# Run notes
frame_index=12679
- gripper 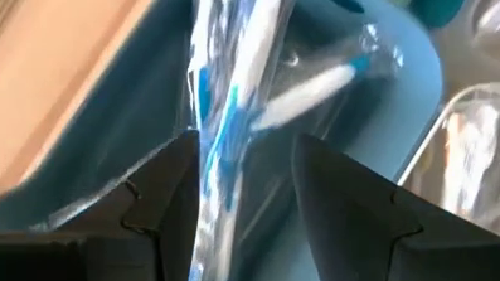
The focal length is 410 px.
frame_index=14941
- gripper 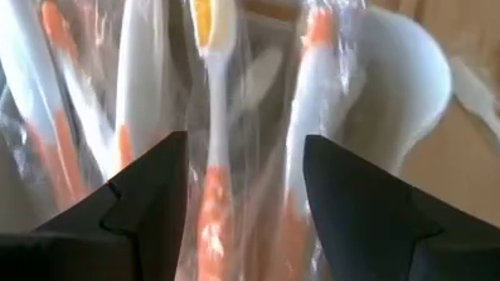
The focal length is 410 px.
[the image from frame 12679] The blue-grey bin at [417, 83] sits 4.9 inches from the gripper's fingertips.
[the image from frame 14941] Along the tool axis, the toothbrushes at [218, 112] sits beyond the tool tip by 0.8 inches.
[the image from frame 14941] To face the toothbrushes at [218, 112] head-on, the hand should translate 0.3 inches to the left and 0.2 inches up.
